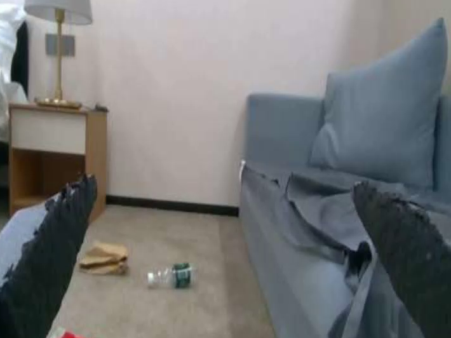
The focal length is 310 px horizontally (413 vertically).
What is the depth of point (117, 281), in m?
1.092
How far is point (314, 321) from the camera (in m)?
0.510
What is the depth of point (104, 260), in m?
1.133
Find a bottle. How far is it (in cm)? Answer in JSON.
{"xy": [177, 276], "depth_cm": 109.4}
